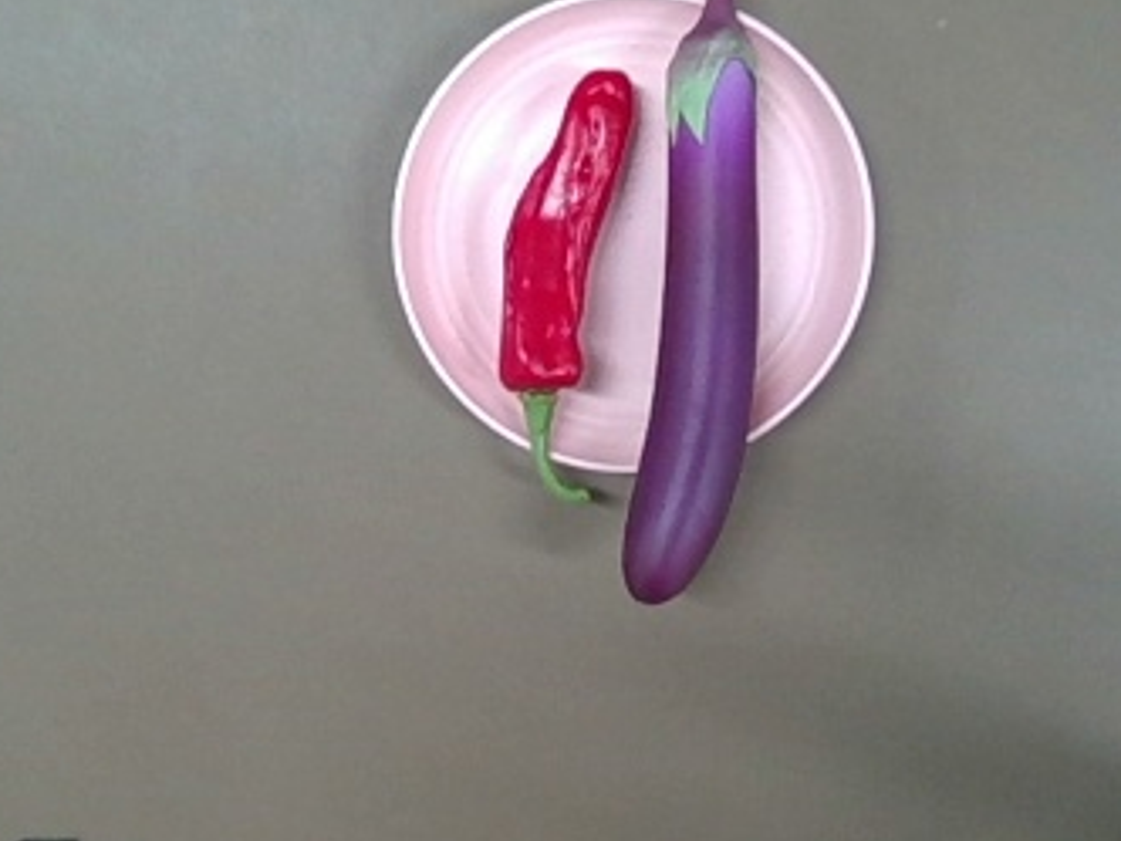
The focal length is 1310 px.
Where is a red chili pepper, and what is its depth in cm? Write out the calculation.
Position in the image: (562, 207)
Edges: (537, 459), (582, 80)
Span in the image = sqrt((582 - 537)^2 + (459 - 80)^2) = 382 px
True span ≈ 15.6 cm
Depth = focal length * true span / span in the image = 1310 * 15.6 / 382 = 53.5 cm
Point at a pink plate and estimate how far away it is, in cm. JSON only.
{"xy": [481, 140], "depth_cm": 55.6}
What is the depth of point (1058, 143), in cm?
55.8
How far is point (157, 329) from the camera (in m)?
0.576
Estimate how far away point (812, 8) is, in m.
0.553
